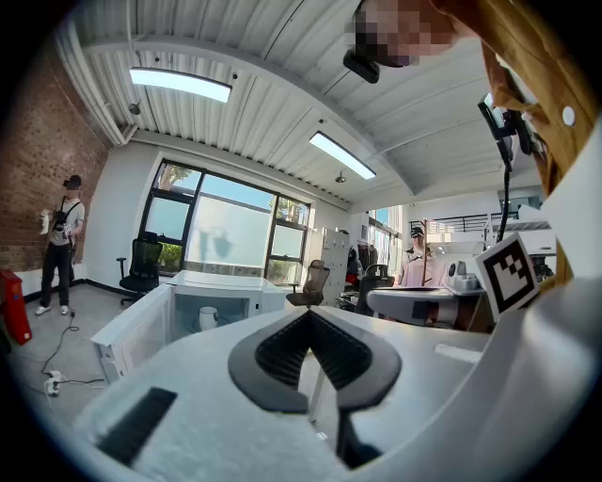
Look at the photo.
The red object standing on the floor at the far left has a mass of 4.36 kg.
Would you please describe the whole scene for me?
The photo shows a bright room with a ribbed white ceiling, long ceiling lights and large dark-framed windows. A person in a cap stands by a brick wall on the left, and there are office chairs, white furniture and other people further around the room. The dark, ridged jaws of a gripper fill the front of the view.

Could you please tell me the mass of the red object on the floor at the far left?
Its mass is 4.36 kg.

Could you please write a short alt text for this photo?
A wide-angle view past a gripper's dark jaws into a bright workshop-like room with large windows and a few people.

Find the depth of the surface at (322, 269).
252 centimeters

Which is farther out, the surface at (284, 190) or the cup at pixel (207, 318)?
the surface at (284, 190)

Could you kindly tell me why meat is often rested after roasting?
Resting lets the juices settle, so less of them run out when the meat is carved.

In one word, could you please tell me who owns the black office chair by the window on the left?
Unknown

